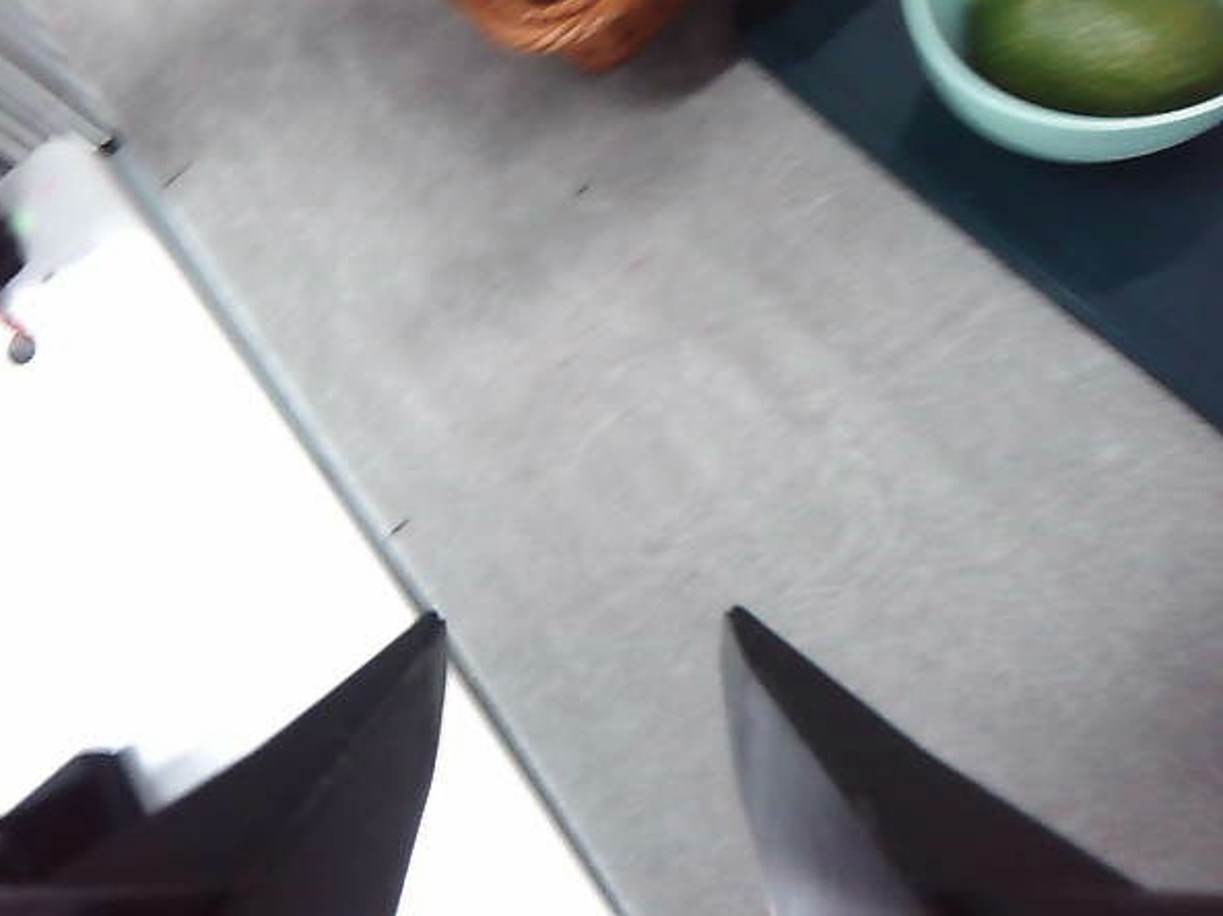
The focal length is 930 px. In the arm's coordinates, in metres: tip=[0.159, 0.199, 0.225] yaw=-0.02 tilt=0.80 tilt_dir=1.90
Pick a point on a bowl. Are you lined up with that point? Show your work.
Bowl: pixel (976, 81)
Where the gripper would land if it went straight down: (779, 725)
Offset right in the image ≈ 0.079 m
Offset up in the image ≈ 0.189 m
Image right, in the arm's axes = (cos(yaw), sin(yaw)) = (cos(-0.02), sin(-0.02)) = (1.000, -0.020)
Image up, in the arm's axes = (-sin(yaw), cos(yaw)) = (0.020, 1.000)
Move = offset right × image right + offset up × image up = 0.079 × (1.000, -0.020) + 0.189 × (0.020, 1.000) = (0.083, 0.187) m
Target = tip + move = (0.159, 0.199) + (0.083, 0.187) = (0.242, 0.386) m
Length of the move = √(0.083² + 0.187²) = 0.205 m
Lined up (within 0.02 m)? 0.205 ≥ 0.02, so no
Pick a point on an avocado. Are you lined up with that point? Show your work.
Avocado: pixel (1089, 25)
Where the gripper would land if it went straight down: (779, 725)
Offset right in the image ≈ 0.114 m
Offset up in the image ≈ 0.201 m
Image right, in the arm's axes = (cos(yaw), sin(yaw)) = (cos(-0.02), sin(-0.02)) = (1.000, -0.020)
Image up, in the arm's axes = (-sin(yaw), cos(yaw)) = (0.020, 1.000)
Move = offset right × image right + offset up × image up = 0.114 × (1.000, -0.020) + 0.201 × (0.020, 1.000) = (0.118, 0.199) m
Target = tip + move = (0.159, 0.199) + (0.118, 0.199) = (0.277, 0.398) m
Length of the move = √(0.118² + 0.199²) = 0.231 m
Lined up (within 0.02 m)? 0.231 ≥ 0.02, so no
